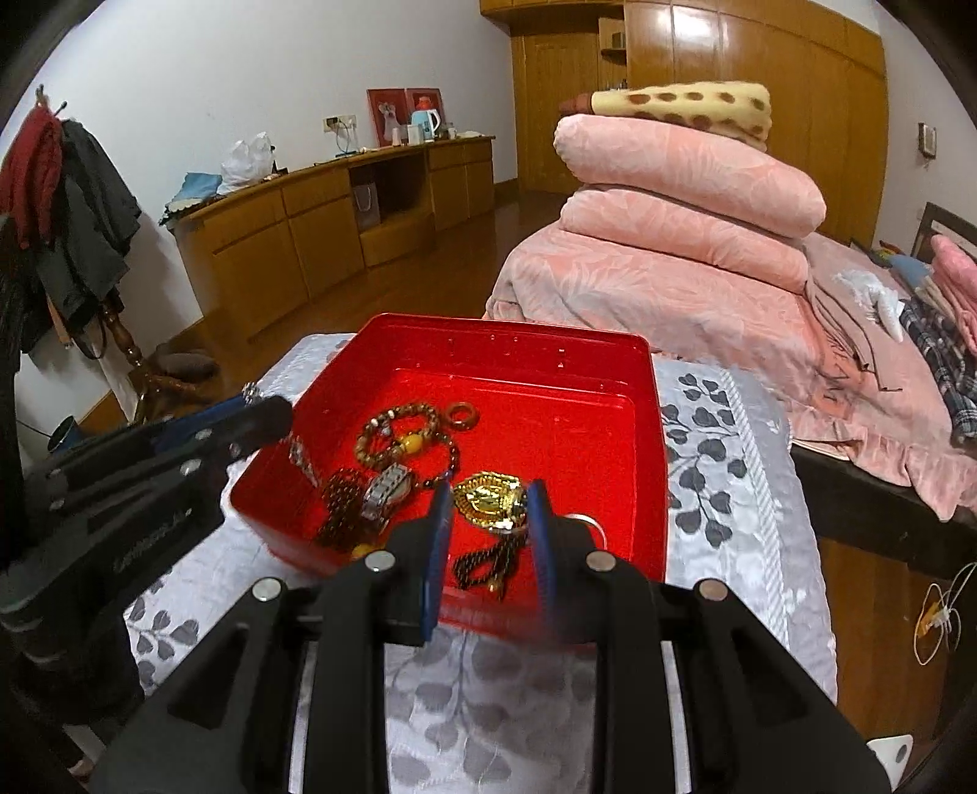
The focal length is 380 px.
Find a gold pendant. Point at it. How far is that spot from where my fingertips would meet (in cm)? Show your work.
Where the fingertips would meet: pixel (493, 504), depth ≈ 12.9 cm
Gold pendant: pixel (490, 500), depth ≈ 11.8 cm
Ahead = object depth − fingertip depth = 11.8 − 12.9 = -1.1 cm
Right of the fingertips ≈ -0.1 cm
Down from the fingertips ≈ -0.4 cm
Distance = √(ahead² + right² + down²) = √((-1.1)² + (-0.1)² + (-0.4)²) = 1.2 cm
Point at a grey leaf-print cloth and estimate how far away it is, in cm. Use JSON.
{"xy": [480, 712], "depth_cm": 15.0}
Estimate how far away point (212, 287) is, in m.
1.191
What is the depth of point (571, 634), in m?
0.062
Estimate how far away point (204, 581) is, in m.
0.198
